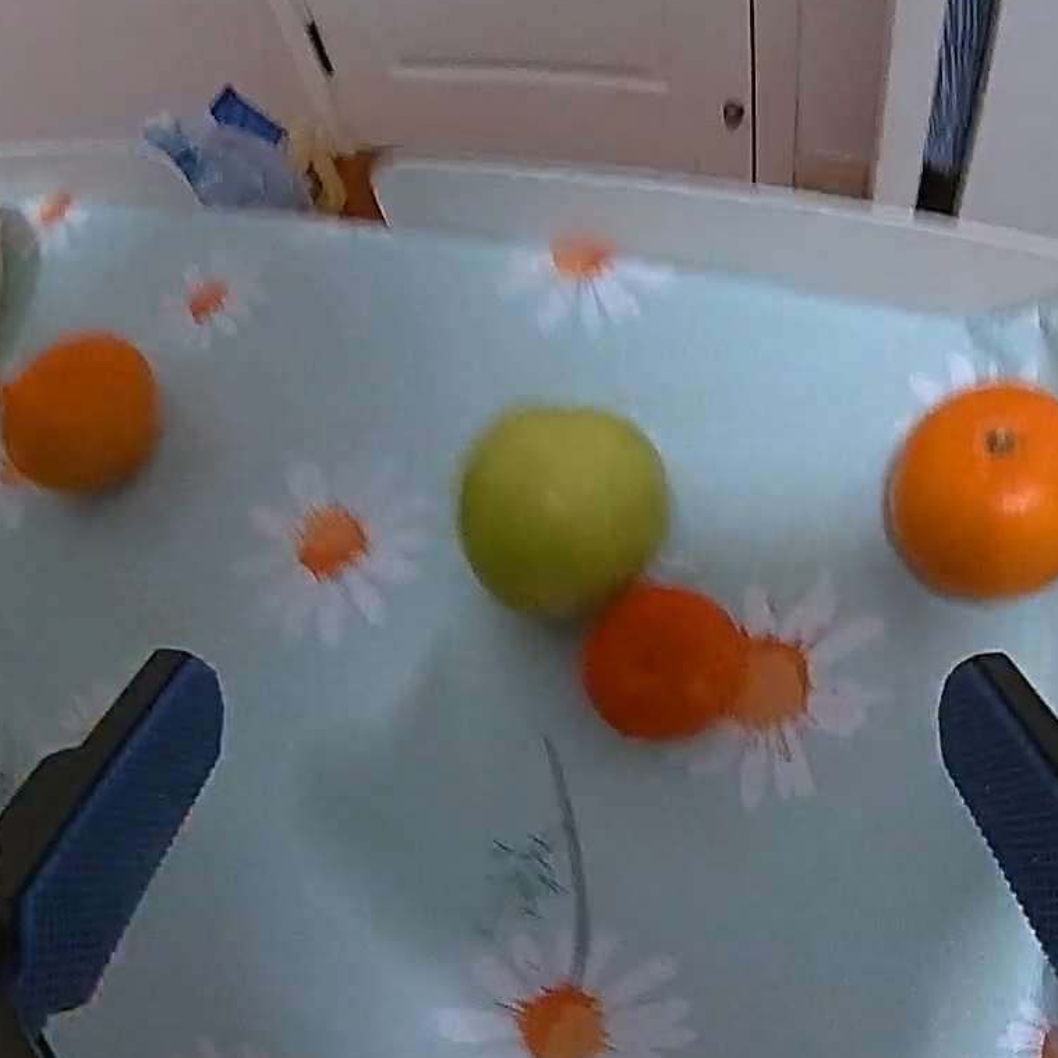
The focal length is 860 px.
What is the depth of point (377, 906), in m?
0.189
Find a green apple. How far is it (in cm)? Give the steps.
Position in the image: (559, 516)
Edge pixels: (459, 512), (667, 512)
Apparent size = 667 - 459 = 208 px
Real size ≈ 5.0 cm
Distance from the camera = focal length · real size / apparent size = 860 · 5.0 / 208 = 20.7 cm
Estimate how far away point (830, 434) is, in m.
0.246
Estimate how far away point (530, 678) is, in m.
0.220
